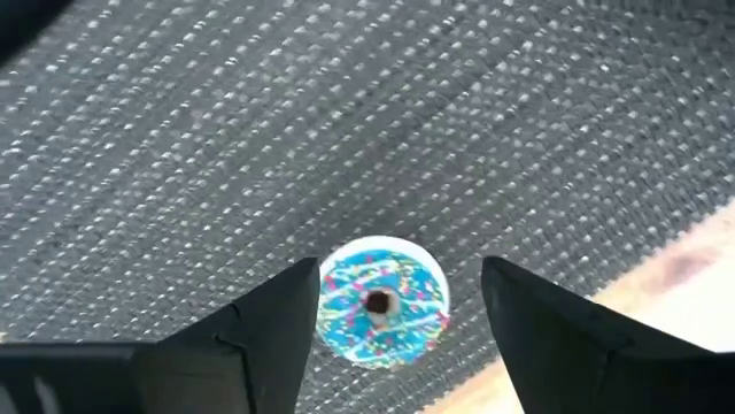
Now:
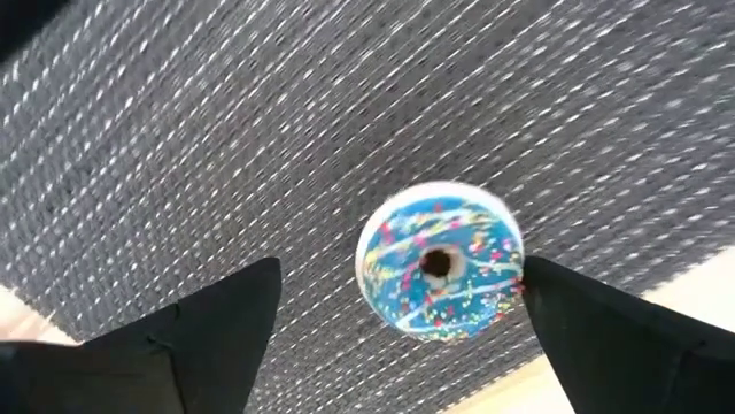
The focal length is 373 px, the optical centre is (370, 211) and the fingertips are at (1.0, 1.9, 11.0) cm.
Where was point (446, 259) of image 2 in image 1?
[385, 298]
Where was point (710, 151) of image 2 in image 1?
[587, 206]
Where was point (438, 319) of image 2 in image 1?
[379, 349]
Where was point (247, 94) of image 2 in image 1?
[215, 164]
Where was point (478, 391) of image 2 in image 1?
[421, 411]
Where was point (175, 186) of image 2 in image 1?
[152, 240]
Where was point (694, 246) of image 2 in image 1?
[585, 282]
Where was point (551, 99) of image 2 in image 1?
[461, 168]
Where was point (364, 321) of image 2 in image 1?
[318, 352]
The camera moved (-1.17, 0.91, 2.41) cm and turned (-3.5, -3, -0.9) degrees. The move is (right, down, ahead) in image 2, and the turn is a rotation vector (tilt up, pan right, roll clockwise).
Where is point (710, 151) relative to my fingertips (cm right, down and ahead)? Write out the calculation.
In image 1: (587, 206)
Lens distortion: small
With the camera's turn undone = (587, 206) rotated by (3.5, 3, 0.9) degrees = (615, 186)
Parallax in x = 615 − 710 = -95 px
Pixels from centre = 615 − 370 = 245 px
Depth = (focal length × move right − pixels from centre × move ahead) / parallax = (373 × (-1.17) − 245 × 2.41) / (-95) = (-436.41 − 590.45) / (-95) = -1026.86 / (-95) = 10.8 cm
Right of the camera ≈ 10.0 cm
Down from the camera ≈ -1.8 cm
From the fingertips = (right, down, depth) − fingertips = (10.0, -1.8, 10.8) − (1.0, 1.9, 11.0) = (9.0, -3.7, -0.2) cm
Between the fingers? no
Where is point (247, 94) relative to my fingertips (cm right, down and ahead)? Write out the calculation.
In image 1: (215, 164)
Lens distortion: small
With the camera's turn undone = (215, 164) rotated by (3.5, 3, 0.9) degrees = (237, 140)
Parallax in y = 140 − 94 = 46 px
Pixels from centre = 140 − 211 = -71 px
Depth = (focal length × move down − pixels from centre × move ahead) / parallax = (373 × 0.91 − (-71) × 2.41) / 46 = (339.43 − (-171.11)) / 46 = 510.54 / 46 = 11.1 cm
Right of the camera = (x − centre x) × depth / focal length = (247 − 370) × 11.1 / 373 = -3.7 cm
Down from the camera = (y − centre y) × depth / focal length = (94 − 211) × 11.1 / 373 = -3.5 cm
From the fingertips = (right, down, depth) − fingertips = (-3.7, -3.5, 11.1) − (1.0, 1.9, 11.0) = (-4.7, -5.4, 0.1) cm
Between the fingers? no
